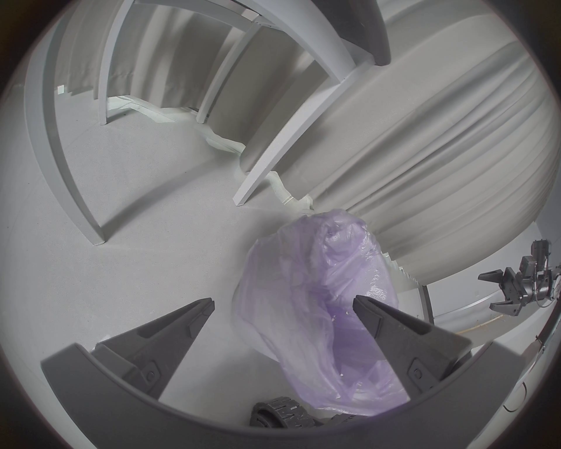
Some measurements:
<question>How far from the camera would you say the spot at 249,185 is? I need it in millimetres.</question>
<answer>Approx. 347 millimetres</answer>
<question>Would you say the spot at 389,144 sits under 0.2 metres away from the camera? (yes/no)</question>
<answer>No</answer>
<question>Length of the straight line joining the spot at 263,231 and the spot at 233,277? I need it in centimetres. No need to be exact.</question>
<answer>Approx. 16 centimetres</answer>
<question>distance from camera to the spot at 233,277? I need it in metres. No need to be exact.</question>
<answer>Approx. 0.31 metres</answer>
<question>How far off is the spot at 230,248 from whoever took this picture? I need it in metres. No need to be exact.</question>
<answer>Approx. 0.34 metres</answer>
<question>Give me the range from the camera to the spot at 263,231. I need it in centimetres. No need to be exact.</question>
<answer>Approx. 42 centimetres</answer>
